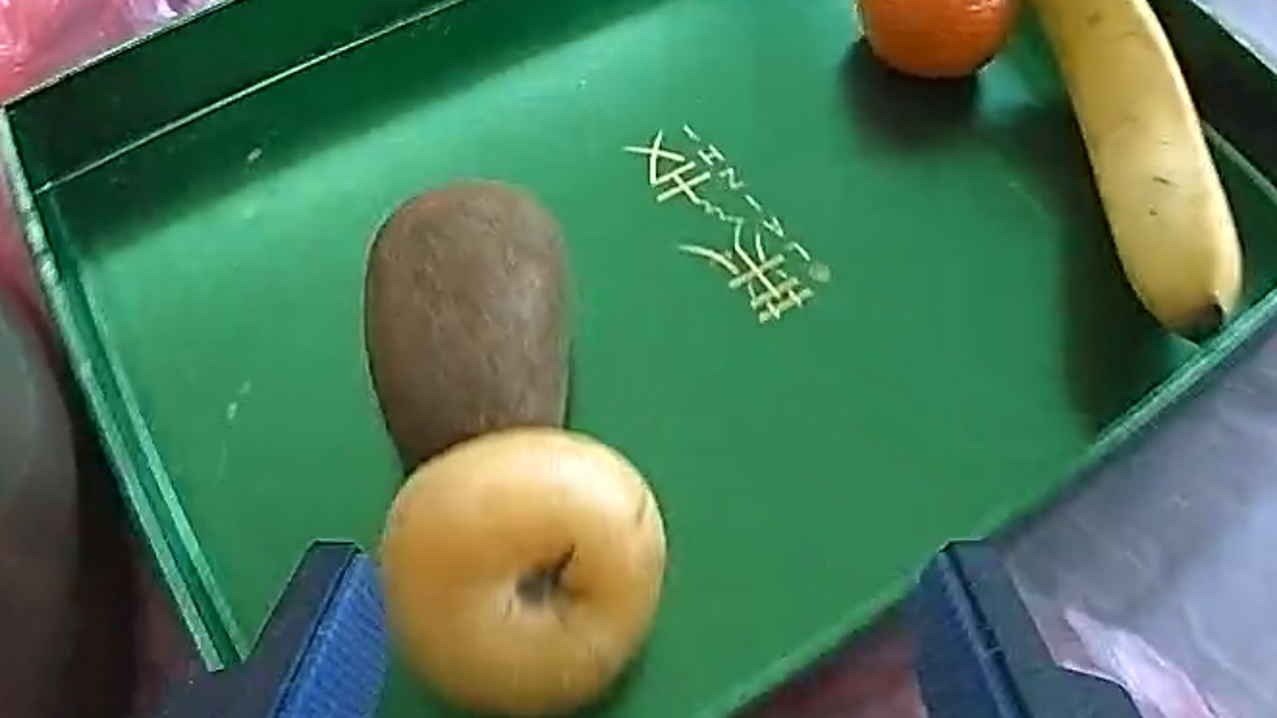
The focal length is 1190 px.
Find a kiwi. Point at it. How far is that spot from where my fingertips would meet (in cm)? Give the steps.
Where the fingertips would meet: at (636, 575), depth ≈ 13.1 cm
Kiwi: at (465, 273), depth ≈ 24.1 cm
Ahead = object depth - fingertip depth = 24.1 - 13.1 = 11.0 cm
Right of the fingertips ≈ -3.5 cm
Down from the fingertips ≈ -3.3 cm
Straight-line distance = √(ahead² + right² + down²) = √(11.0² + (-3.5)² + (-3.3)²) = 12.0 cm
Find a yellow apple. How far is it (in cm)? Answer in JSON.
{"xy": [519, 560], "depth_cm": 19.5}
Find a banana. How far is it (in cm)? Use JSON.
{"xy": [1119, 72], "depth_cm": 28.5}
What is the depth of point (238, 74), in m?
0.308
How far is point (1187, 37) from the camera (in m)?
0.309
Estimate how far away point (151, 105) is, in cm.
29.7
